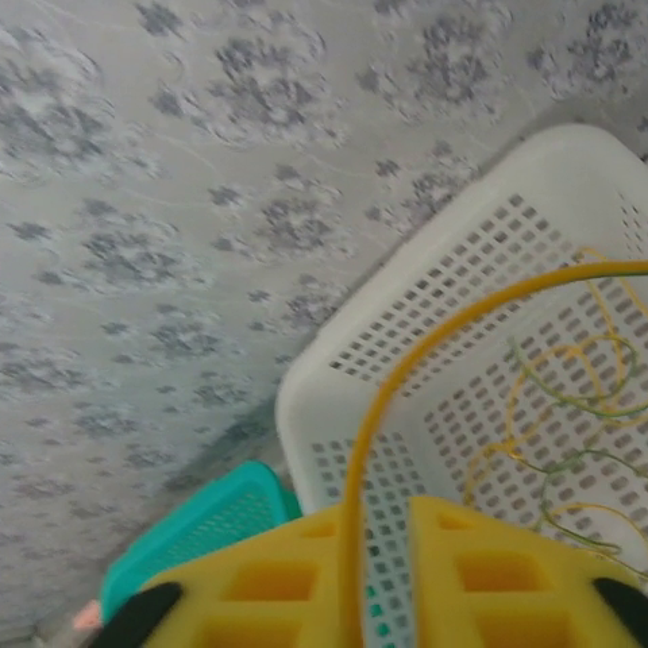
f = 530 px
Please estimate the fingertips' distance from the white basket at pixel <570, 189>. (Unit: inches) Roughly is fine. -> roughly 9 in
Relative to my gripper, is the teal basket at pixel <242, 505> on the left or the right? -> left
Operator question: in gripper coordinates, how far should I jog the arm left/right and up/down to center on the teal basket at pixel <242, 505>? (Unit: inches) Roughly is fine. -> left 4 in, down 9 in
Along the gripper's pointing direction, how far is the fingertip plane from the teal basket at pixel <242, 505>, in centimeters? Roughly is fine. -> roughly 24 cm
